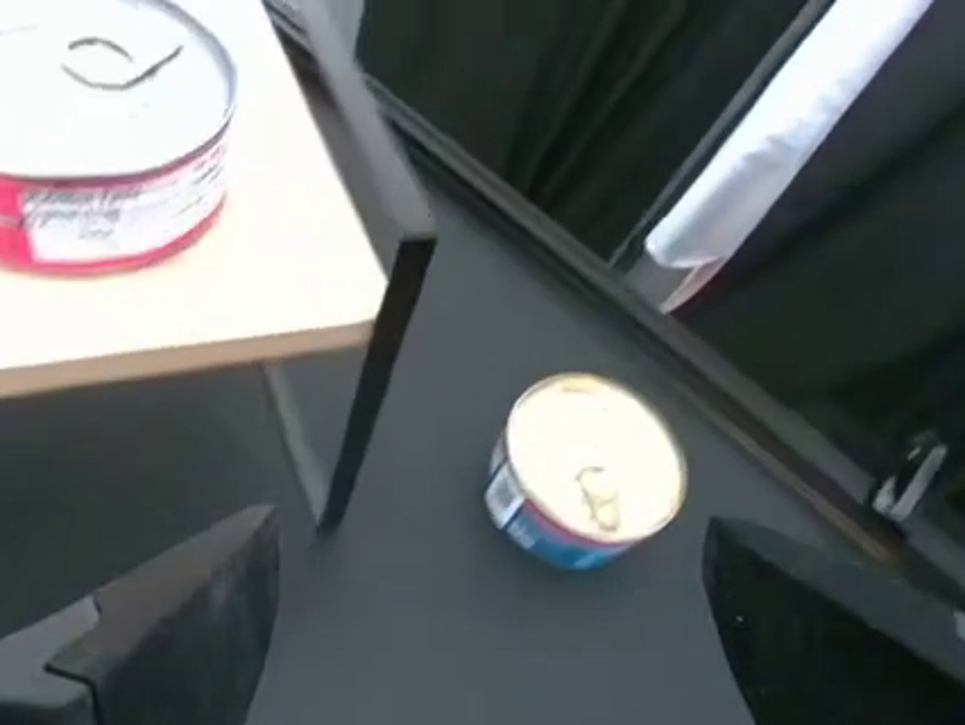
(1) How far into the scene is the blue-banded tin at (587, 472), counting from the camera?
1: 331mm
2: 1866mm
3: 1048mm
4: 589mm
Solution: 1
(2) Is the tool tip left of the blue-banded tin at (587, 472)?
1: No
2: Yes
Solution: 2
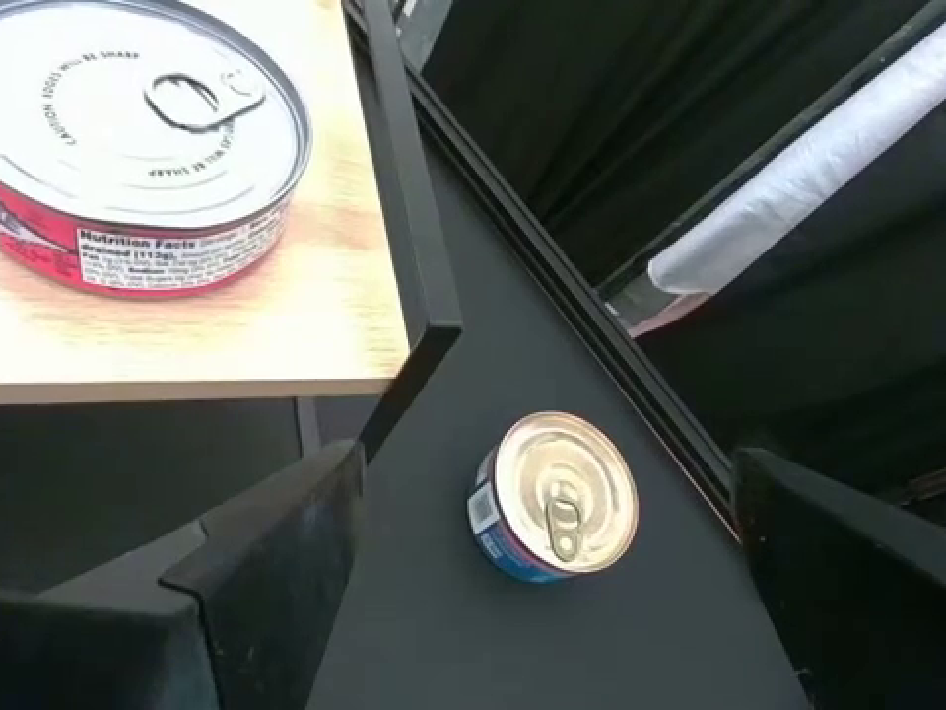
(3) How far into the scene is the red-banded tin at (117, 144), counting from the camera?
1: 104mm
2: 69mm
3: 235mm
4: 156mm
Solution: 4
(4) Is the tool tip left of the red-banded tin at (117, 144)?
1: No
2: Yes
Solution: 1
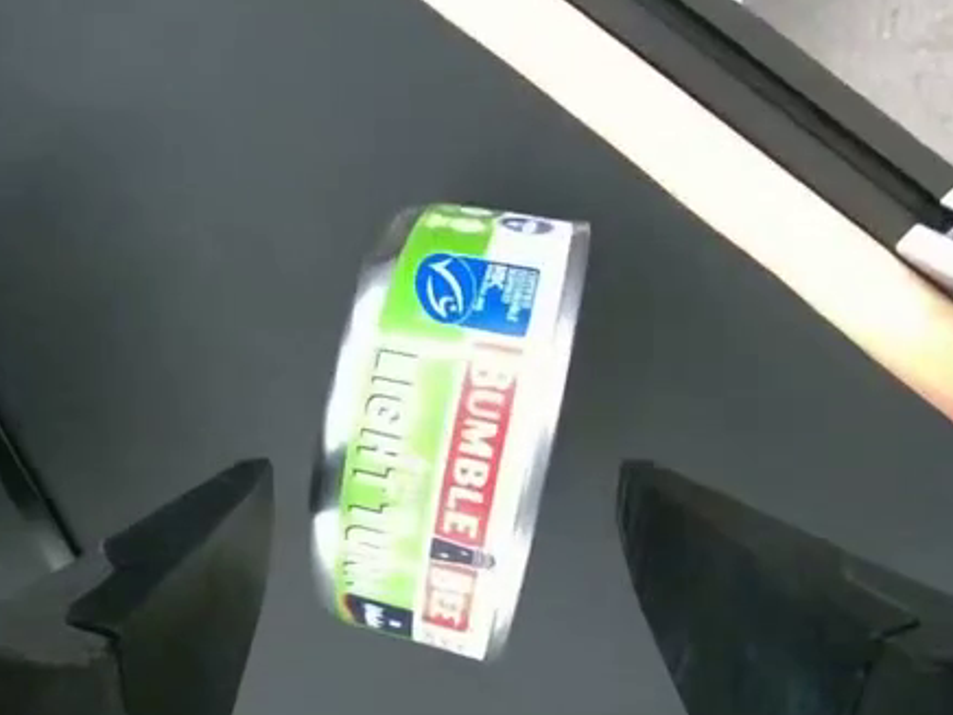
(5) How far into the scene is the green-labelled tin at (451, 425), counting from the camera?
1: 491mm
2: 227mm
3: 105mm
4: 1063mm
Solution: 3
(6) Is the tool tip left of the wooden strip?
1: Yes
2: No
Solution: 1
